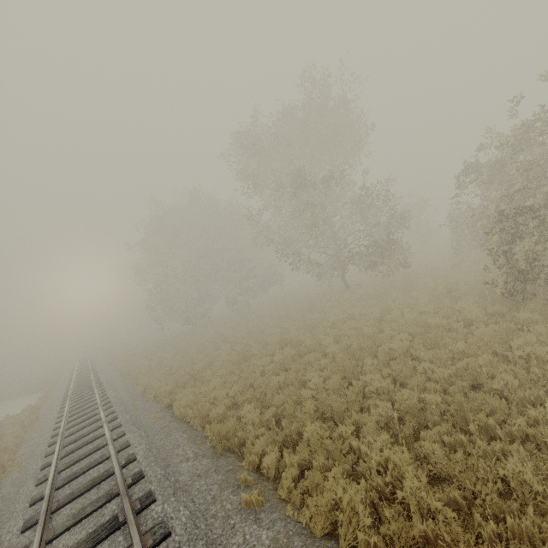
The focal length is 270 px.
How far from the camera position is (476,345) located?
7574 mm

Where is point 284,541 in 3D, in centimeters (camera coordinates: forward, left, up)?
(408, -16, -399)

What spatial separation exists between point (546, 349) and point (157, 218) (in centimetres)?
3285

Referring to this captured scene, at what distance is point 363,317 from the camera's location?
14883 mm

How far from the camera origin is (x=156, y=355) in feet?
87.4

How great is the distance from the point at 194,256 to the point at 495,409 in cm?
3439

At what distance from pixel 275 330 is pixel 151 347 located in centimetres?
2231

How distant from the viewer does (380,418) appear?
6.07 metres

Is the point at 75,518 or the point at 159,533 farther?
the point at 75,518

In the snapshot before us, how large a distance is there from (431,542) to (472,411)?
2.58m

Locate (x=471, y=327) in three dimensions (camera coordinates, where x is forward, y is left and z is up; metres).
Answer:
(8.75, -6.30, -1.71)

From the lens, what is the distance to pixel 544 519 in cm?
355

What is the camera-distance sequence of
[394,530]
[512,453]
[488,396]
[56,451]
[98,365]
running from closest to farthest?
1. [394,530]
2. [512,453]
3. [488,396]
4. [56,451]
5. [98,365]

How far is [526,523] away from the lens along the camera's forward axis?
3391mm

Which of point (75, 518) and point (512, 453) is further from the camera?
point (75, 518)

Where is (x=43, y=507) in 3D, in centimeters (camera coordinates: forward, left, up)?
(653, 550, -556)

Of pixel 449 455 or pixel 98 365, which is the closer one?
pixel 449 455

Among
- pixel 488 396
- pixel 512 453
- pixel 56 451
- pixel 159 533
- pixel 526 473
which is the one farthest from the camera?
pixel 56 451

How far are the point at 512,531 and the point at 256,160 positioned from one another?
22.0m

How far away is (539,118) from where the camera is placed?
11711mm

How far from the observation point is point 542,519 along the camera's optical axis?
3693 millimetres
